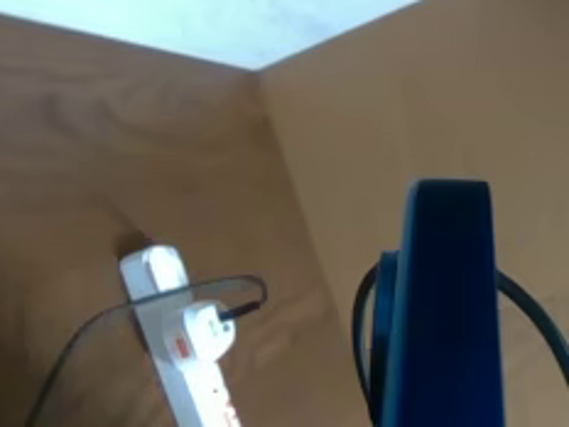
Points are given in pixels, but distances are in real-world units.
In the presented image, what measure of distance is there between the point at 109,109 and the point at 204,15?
14.3 cm

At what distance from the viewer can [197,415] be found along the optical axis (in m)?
0.687

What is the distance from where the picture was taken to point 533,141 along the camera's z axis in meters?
0.964

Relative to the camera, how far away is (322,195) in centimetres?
109.3

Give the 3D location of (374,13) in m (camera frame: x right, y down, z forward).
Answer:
(0.116, -0.252, 1.014)

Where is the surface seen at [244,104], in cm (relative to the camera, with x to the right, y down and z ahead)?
(-4.7, -14.0, 106.0)

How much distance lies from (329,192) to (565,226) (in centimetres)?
31.7

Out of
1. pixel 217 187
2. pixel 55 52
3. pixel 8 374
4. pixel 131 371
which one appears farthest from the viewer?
pixel 217 187

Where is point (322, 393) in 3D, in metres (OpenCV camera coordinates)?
(0.049, 0.220, 0.973)

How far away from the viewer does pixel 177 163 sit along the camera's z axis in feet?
2.795

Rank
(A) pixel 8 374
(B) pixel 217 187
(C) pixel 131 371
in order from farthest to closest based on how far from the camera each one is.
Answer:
(B) pixel 217 187, (C) pixel 131 371, (A) pixel 8 374

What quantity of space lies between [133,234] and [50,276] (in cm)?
12.6

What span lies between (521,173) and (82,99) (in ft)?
1.731

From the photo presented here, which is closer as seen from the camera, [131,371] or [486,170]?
[131,371]

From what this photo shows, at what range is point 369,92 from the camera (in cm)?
105.1

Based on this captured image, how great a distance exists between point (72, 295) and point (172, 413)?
5.40 inches

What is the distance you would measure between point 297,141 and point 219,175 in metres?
0.204

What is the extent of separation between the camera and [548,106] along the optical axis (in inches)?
37.48

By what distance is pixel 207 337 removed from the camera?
678 millimetres

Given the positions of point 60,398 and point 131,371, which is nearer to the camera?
point 60,398

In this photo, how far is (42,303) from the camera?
1.998 feet

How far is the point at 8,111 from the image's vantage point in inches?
25.62

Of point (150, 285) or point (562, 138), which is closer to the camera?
point (150, 285)
